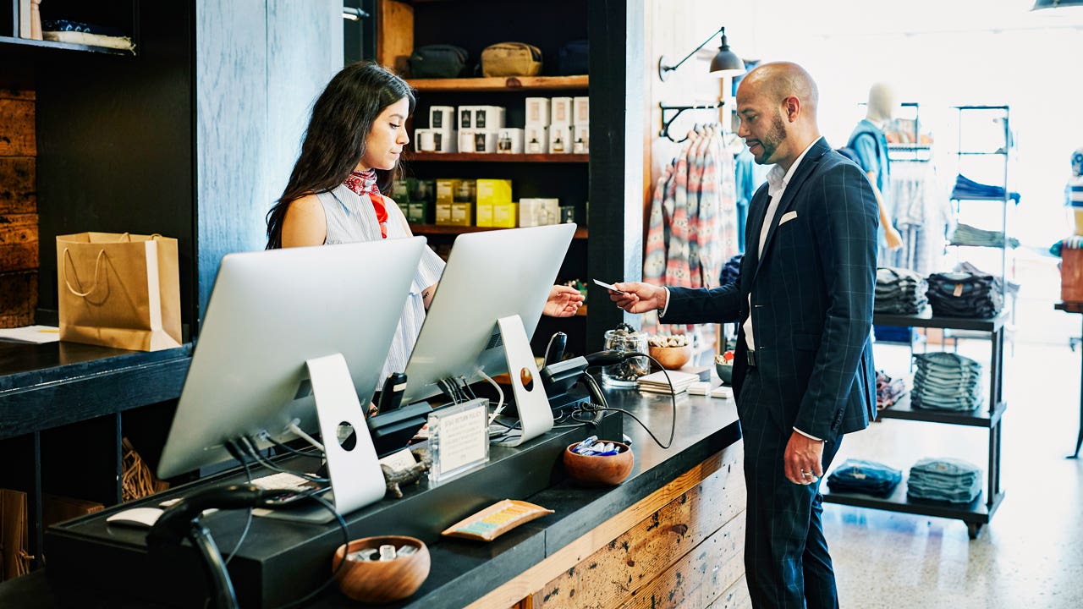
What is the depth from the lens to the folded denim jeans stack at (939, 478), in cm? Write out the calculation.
Edges: (906, 480), (982, 488)
True span across the line of sight: about 32.9 cm
Span in the image = sqrt((982 - 906)^2 + (488 - 480)^2) = 76 px
Focal length: about 1010 px
Depth = focal length * true span / span in the image = 1010 * 32.9 / 76 = 437.2 cm
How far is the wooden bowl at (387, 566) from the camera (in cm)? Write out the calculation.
Edges: (332, 568), (430, 568)
True span across the line of sight: about 13.4 cm
Span in the image = 430 - 332 = 98 px
Depth = focal length * true span / span in the image = 1010 * 13.4 / 98 = 138.1 cm
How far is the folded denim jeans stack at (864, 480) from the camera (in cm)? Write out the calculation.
Edges: (828, 474), (900, 481)
True span across the line of sight: about 32.2 cm
Span in the image = sqrt((900 - 828)^2 + (481 - 474)^2) = 72 px
Depth = focal length * true span / span in the image = 1010 * 32.2 / 72 = 451.7 cm
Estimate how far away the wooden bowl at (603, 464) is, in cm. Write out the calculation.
Edges: (562, 461), (634, 461)
True span across the line of sight: about 13.9 cm
Span in the image = 634 - 562 = 72 px
Depth = focal length * true span / span in the image = 1010 * 13.9 / 72 = 195.0 cm
